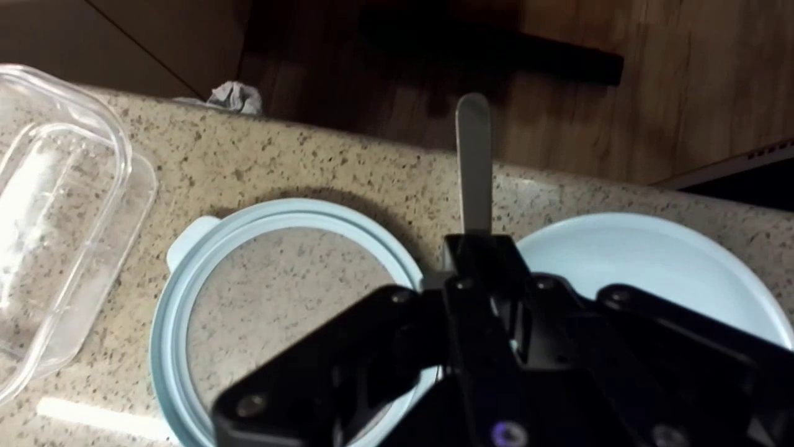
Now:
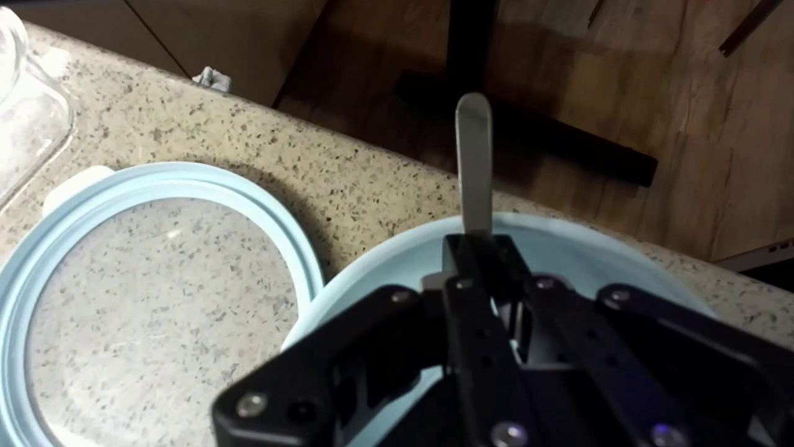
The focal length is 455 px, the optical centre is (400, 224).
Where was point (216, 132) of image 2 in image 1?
[291, 163]
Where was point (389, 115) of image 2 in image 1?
[357, 56]
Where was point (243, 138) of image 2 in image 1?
[317, 163]
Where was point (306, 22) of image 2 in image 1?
out of view
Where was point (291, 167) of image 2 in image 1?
[367, 183]
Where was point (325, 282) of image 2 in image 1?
[419, 275]
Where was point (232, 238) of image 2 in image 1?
[334, 255]
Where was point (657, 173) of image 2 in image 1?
[624, 71]
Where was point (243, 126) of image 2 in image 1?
[314, 153]
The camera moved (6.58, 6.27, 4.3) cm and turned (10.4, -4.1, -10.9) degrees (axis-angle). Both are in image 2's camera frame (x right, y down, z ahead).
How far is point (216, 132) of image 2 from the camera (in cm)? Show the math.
Match in image 1: (291, 163)
Lens distortion: small
Corrected for the turn = (291, 163) rotated by (-10.4, 4.1, 10.9) degrees = (331, 230)
Shift in x = 331 − 216 = 115 px
Pixels from centre = 331 − 400 = -69 px
Depth = (focal length × move right − pixels from centre × move ahead) ÷ shift = (455 × 6.58 − (-69) × 4.3) ÷ 115 = (2993.9 − (-296.7)) ÷ 115 = 3290.6 ÷ 115 = 28.6 cm
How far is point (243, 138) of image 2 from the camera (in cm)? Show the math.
Match in image 1: (317, 163)
Lens distortion: small
Corrected for the turn = (317, 163) rotated by (-10.4, 4.1, 10.9) degrees = (356, 234)
Shift in x = 356 − 243 = 113 px
Pixels from centre = 356 − 400 = -44 px
Depth = (focal length × move right − pixels from centre × move ahead) ÷ shift = (455 × 6.58 − (-44) × 4.3) ÷ 113 = (2993.9 − (-189.2)) ÷ 113 = 3183.1 ÷ 113 = 28.2 cm
